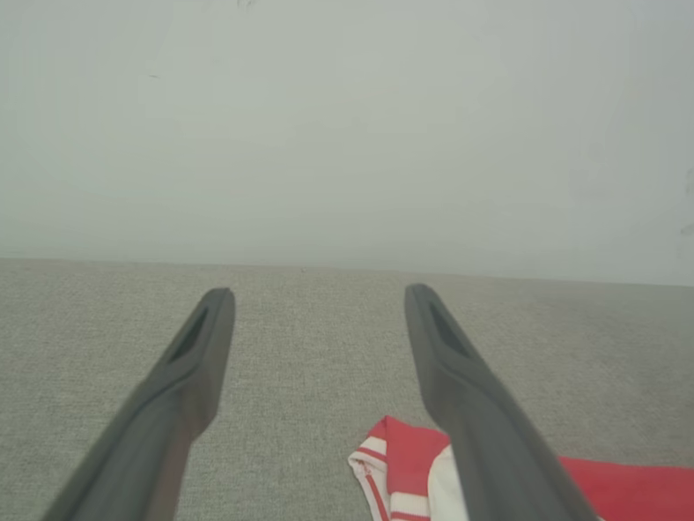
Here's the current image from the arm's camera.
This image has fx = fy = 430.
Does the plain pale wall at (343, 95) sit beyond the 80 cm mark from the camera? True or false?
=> false
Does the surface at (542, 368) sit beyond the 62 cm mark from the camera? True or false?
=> false
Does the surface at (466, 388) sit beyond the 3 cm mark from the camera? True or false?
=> true
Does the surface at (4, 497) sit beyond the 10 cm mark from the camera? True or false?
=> true
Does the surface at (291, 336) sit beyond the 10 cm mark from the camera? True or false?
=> true
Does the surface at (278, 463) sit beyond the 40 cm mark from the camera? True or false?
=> false
